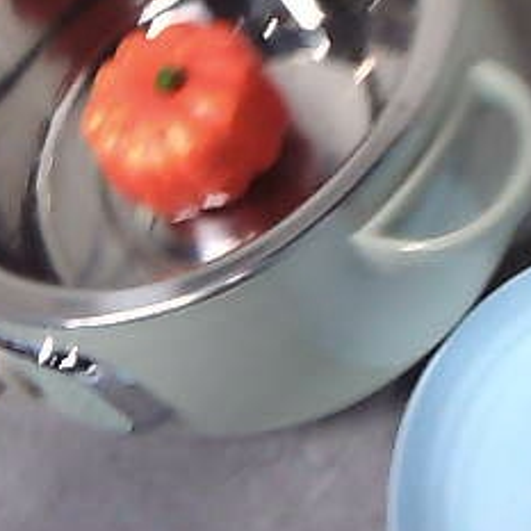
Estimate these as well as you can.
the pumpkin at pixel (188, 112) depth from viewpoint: 39 cm.
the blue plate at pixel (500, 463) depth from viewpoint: 37 cm.
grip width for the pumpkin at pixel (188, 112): 7 cm.
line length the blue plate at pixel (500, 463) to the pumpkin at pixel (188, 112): 17 cm.
